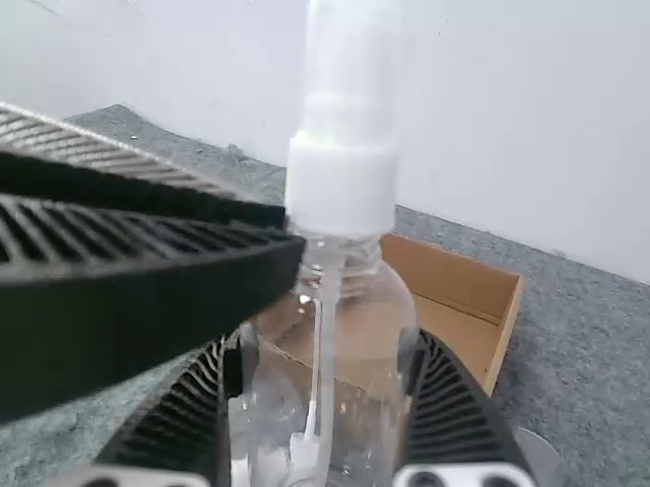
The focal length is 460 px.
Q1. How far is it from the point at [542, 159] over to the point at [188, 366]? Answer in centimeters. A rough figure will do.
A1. 42 cm

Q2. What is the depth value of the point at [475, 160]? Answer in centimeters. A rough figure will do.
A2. 47 cm

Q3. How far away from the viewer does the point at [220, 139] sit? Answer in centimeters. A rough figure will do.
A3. 63 cm

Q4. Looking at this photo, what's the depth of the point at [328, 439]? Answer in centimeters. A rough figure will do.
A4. 10 cm

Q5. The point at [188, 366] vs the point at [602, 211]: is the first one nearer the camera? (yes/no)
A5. yes

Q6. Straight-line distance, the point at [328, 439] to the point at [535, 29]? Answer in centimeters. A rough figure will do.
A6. 40 cm

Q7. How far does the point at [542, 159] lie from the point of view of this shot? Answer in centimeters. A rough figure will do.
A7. 43 cm

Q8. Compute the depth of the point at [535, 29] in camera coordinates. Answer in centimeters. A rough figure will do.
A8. 39 cm

